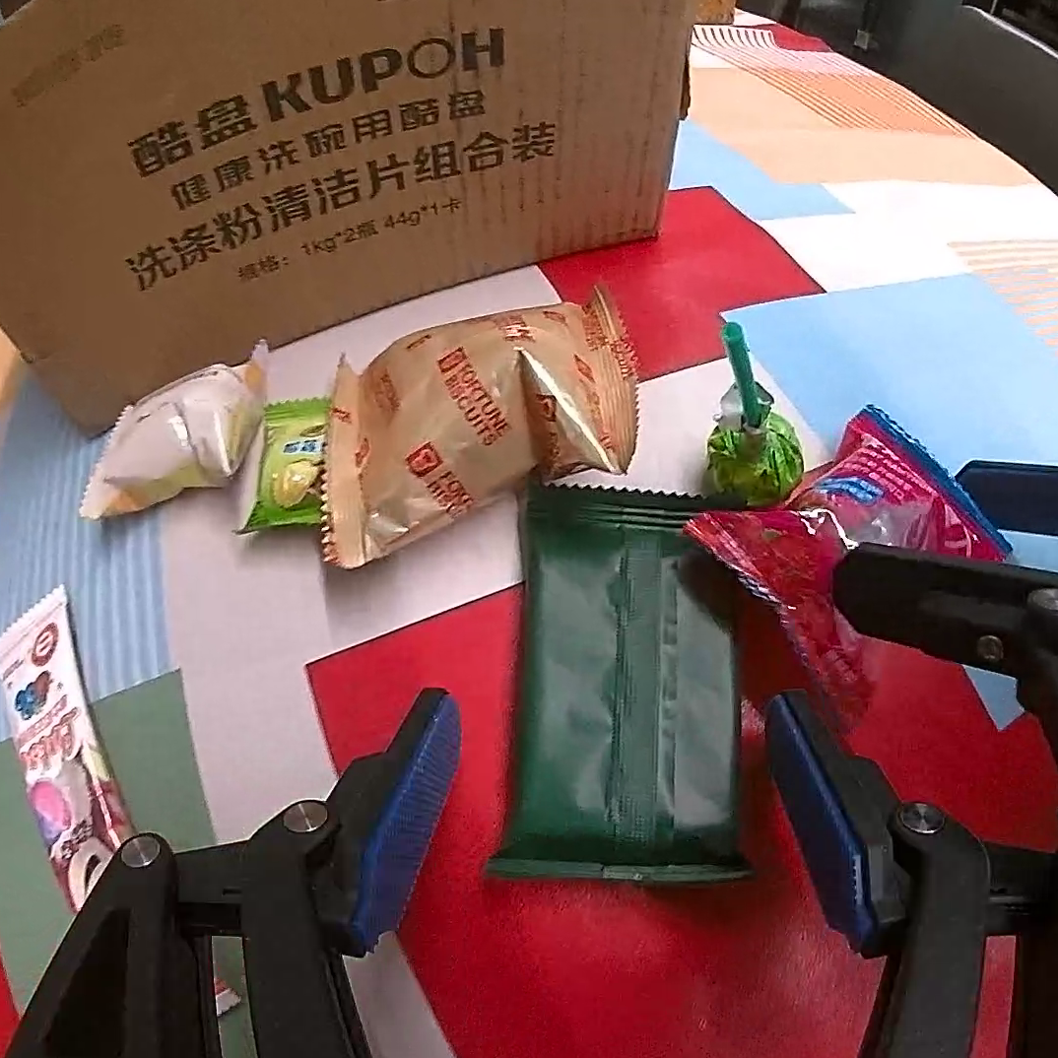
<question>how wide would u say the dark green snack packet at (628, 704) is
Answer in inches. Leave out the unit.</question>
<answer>2</answer>
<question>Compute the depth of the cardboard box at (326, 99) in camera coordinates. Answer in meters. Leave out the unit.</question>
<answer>0.11</answer>
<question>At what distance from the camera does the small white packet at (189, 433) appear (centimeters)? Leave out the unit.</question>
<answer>13</answer>
